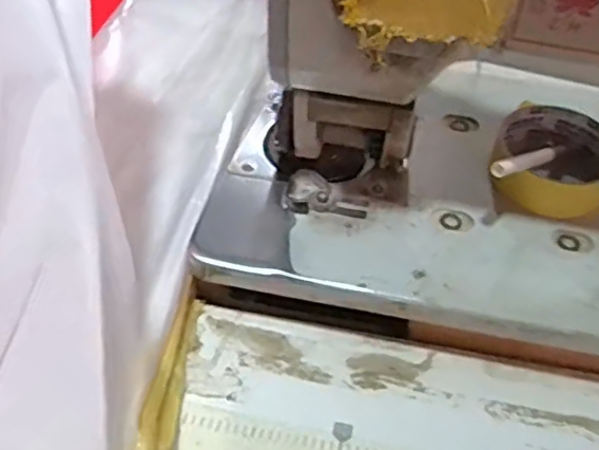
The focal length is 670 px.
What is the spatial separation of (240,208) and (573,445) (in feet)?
0.806

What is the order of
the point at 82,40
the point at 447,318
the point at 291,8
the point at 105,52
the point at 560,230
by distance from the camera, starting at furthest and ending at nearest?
the point at 105,52 > the point at 560,230 > the point at 447,318 > the point at 291,8 > the point at 82,40

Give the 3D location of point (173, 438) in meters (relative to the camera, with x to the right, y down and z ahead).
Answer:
(-0.069, 0.118, 0.372)

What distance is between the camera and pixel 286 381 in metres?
0.408

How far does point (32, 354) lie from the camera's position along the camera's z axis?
0.287m

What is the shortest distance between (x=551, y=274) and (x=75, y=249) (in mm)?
274

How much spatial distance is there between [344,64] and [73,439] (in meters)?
0.223

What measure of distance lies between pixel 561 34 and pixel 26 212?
0.841ft

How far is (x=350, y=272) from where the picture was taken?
0.398 metres

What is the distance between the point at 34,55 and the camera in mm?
283

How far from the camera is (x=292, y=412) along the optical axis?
0.394 meters

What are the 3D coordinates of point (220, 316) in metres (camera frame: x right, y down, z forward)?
(-0.051, 0.059, 0.436)

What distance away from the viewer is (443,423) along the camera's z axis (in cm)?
39.3

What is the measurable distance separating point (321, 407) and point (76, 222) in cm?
18.5

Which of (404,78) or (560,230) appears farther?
(560,230)

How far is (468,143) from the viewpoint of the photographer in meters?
0.486

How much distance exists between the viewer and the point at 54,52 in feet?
0.930

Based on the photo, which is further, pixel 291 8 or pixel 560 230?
pixel 560 230

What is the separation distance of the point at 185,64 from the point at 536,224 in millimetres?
302

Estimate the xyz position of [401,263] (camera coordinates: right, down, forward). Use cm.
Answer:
(6.2, 2.3, 40.4)

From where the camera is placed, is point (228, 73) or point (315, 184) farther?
point (228, 73)

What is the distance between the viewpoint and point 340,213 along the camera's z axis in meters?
0.429

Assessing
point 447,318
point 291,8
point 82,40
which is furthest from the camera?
point 447,318
